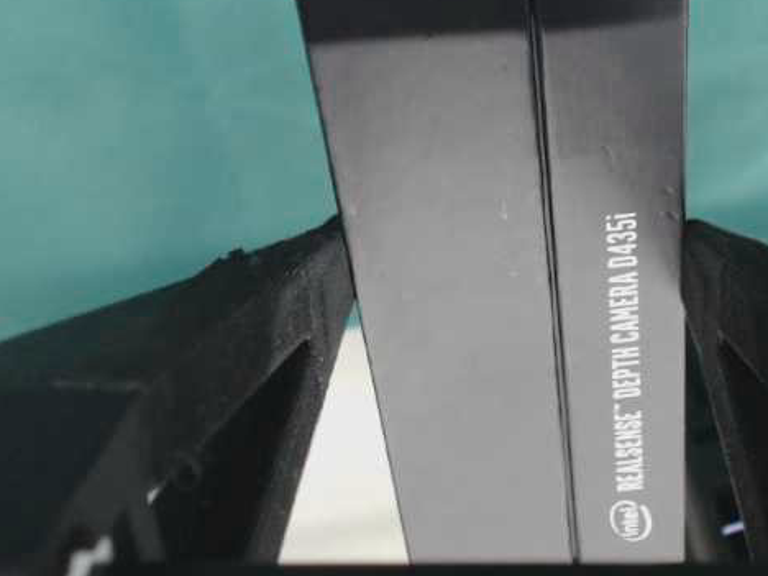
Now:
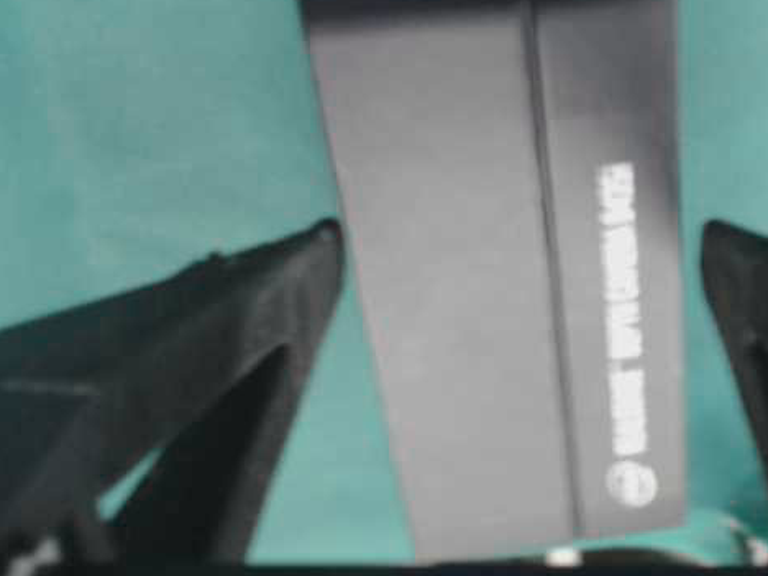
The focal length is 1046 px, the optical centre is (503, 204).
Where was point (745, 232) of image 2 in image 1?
on the gripper
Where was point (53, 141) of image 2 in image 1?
[192, 59]
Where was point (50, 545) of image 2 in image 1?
on the gripper
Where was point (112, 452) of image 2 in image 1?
on the gripper
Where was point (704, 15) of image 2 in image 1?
out of view
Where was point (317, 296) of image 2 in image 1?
on the gripper
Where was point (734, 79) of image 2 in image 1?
out of view
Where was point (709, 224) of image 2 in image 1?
on the gripper
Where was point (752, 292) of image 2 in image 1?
on the gripper
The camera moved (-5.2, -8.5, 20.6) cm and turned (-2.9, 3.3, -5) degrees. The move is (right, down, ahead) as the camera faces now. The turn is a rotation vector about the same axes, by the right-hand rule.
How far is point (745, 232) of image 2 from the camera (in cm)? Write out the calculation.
In image 1: it moves with the camera, so can't triangulate
Estimated depth ≈ 15.0 cm
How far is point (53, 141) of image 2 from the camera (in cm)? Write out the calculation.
In image 1: (192, 59)
Lens distortion: small
With the camera's turn undone = (192, 59) rotated by (2.9, -3.3, 5) degrees = (139, -29)
Disparity in y = -29 - 141 = -170 px
Pixels from centre = -29 - 204 = -233 px
Depth = (focal length × move down - pixels from centre × move ahead) / disparity = (1046 × (-8.5) - (-233) × 20.6) / (-170) = (-8891 - (-4799.8)) / (-170) = -4091.2 / (-170) = 24.1 cm
